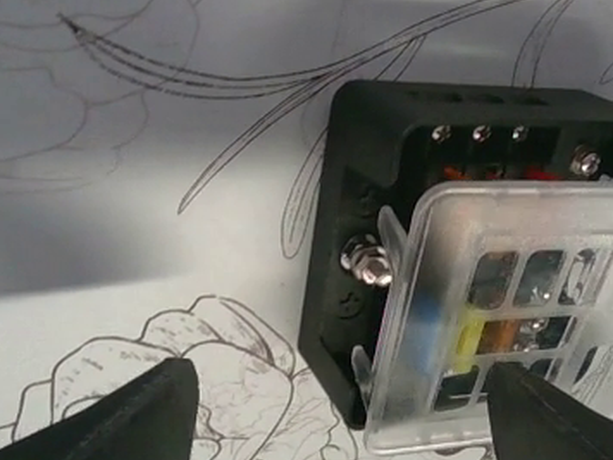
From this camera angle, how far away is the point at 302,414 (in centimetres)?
21.2

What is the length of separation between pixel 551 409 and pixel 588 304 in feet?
0.22

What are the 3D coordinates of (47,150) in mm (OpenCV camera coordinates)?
(-54, -16, 147)

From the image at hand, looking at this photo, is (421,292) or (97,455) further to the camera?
(421,292)

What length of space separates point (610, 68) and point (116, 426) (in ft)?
0.57

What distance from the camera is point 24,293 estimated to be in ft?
0.52

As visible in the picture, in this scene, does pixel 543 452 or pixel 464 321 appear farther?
pixel 464 321

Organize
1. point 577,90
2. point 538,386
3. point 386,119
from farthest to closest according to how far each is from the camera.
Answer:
point 577,90 > point 386,119 > point 538,386

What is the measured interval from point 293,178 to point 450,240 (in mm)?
48

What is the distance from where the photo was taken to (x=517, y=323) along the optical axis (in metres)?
0.16

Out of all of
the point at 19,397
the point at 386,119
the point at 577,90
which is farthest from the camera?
the point at 577,90

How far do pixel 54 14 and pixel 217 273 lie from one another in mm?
71

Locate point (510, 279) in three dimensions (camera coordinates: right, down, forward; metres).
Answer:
(0.047, 0.012, 0.154)

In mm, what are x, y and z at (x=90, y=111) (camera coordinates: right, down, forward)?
(-45, -25, 147)

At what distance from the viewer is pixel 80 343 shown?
17.0cm

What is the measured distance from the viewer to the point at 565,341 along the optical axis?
0.558ft

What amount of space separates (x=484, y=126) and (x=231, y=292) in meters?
0.08

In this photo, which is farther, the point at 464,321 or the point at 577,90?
the point at 577,90

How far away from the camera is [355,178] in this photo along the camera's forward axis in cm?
16.0

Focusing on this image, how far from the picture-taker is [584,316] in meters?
0.17

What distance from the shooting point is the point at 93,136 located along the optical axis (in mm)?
149

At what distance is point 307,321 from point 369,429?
36 mm

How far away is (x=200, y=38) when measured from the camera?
15.0 centimetres
